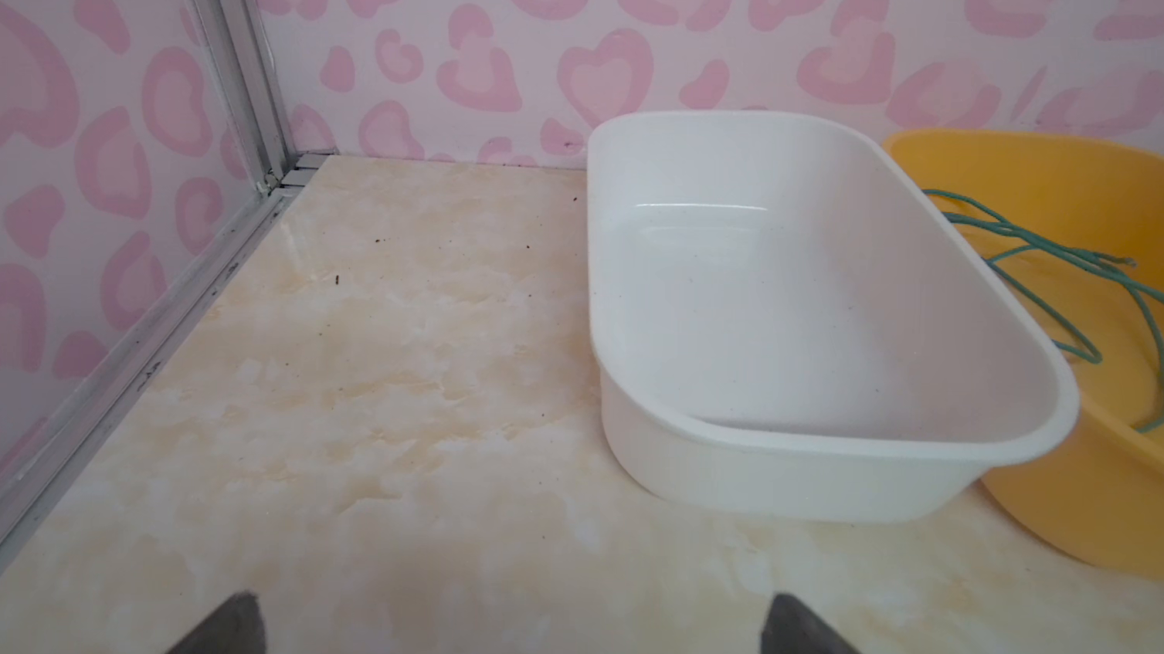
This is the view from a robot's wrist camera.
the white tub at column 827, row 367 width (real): 161 mm
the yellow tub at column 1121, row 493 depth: 171 mm
